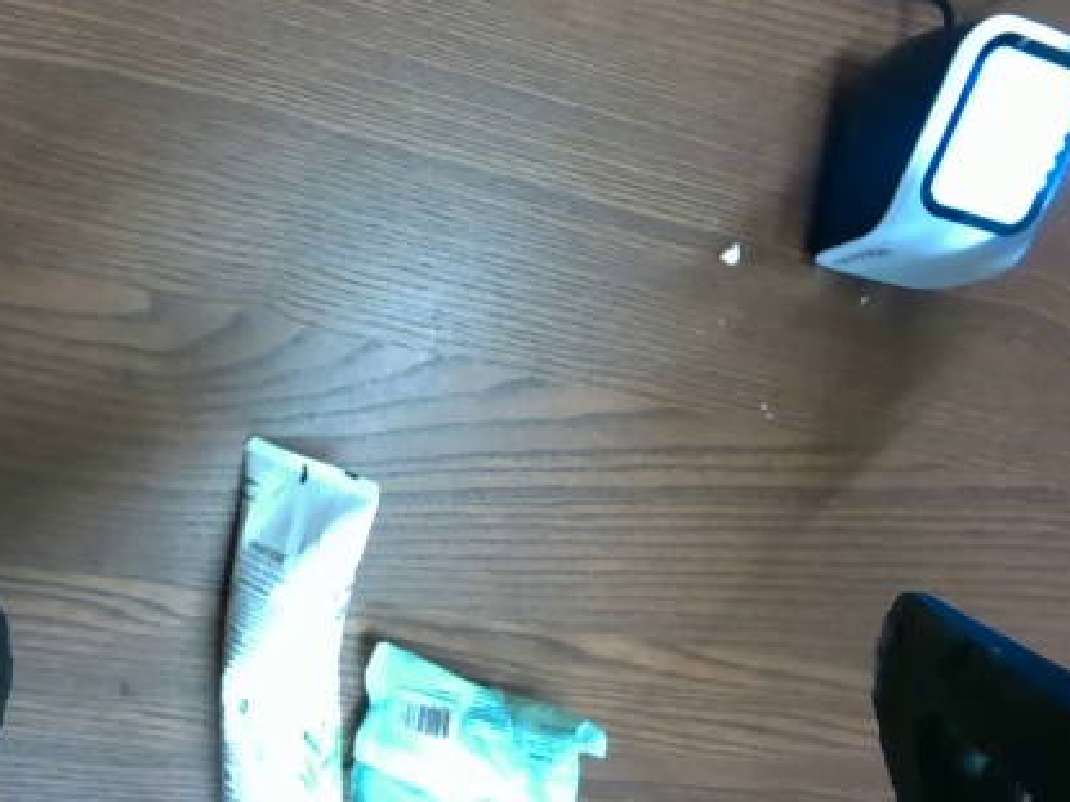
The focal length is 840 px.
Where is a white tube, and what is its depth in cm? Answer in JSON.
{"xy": [310, 504], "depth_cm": 33.6}
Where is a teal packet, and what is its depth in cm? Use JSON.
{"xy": [460, 741], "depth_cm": 35.8}
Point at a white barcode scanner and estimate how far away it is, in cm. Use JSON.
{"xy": [963, 119], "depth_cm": 38.3}
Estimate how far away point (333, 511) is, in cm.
33.1
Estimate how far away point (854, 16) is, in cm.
45.8
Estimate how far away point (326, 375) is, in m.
0.380
